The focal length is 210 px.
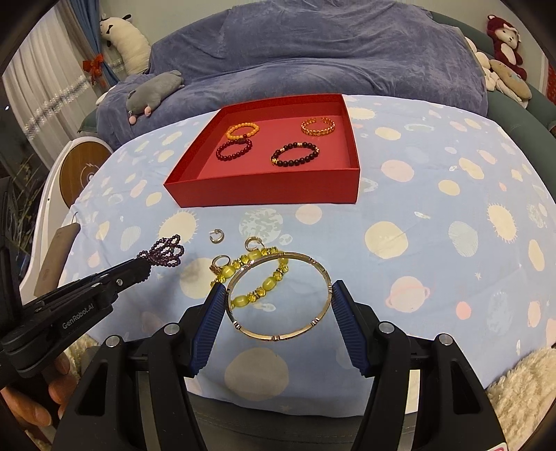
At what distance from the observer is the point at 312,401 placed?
13.0 centimetres

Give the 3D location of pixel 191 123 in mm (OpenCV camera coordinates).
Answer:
(-237, -297, 493)

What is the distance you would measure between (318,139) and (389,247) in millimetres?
212

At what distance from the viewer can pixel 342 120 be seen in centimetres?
34.7

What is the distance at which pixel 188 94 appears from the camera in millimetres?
884

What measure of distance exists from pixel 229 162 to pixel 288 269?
0.695ft

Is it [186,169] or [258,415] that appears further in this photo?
[186,169]

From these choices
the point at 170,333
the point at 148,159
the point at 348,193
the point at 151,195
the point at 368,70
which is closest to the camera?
the point at 170,333

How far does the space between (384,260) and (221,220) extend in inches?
7.49

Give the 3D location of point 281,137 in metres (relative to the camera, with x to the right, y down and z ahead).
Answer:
(0.004, -0.164, 0.343)

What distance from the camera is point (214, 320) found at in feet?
0.313

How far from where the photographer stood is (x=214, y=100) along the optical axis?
0.828 meters

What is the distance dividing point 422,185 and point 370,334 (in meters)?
0.240

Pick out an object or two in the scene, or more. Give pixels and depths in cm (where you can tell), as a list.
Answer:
- gold bangle (279, 295)
- red tray (264, 192): 23.9 cm

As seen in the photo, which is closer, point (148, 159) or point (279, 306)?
point (279, 306)

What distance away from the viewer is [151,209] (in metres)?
0.305

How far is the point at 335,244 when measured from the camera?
0.209 m

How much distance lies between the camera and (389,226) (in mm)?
208
